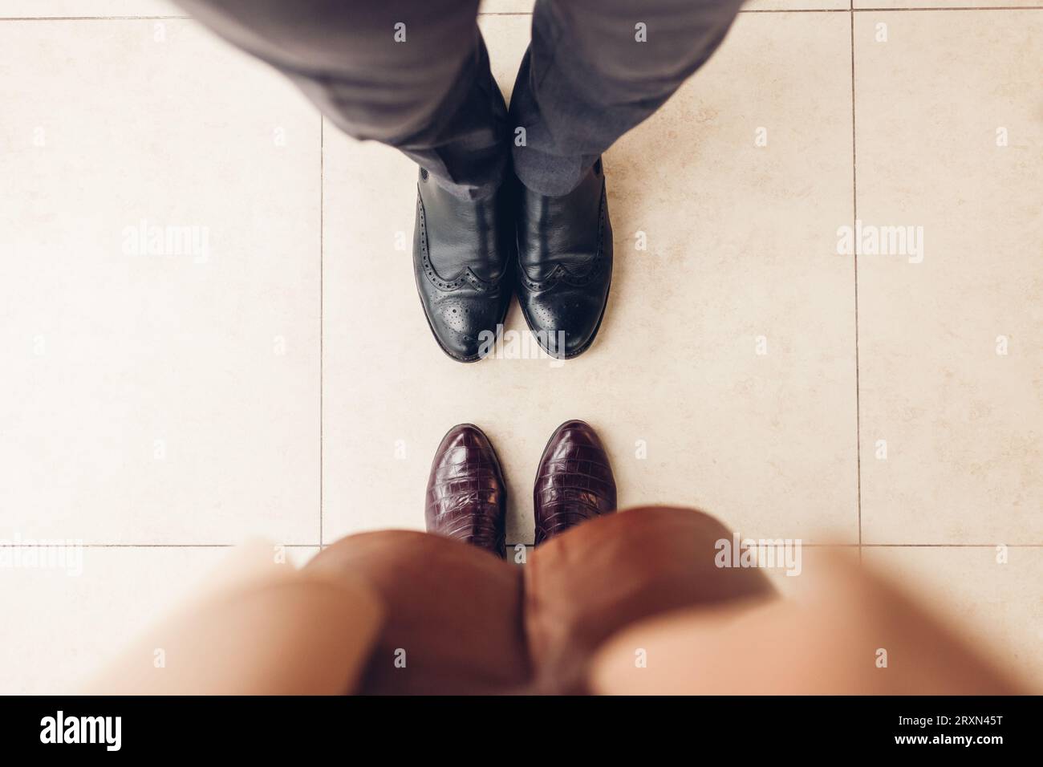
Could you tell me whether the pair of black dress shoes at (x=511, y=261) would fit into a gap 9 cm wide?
nope

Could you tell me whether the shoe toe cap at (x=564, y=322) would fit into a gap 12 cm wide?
yep

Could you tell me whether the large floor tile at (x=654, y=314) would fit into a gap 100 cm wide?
yep

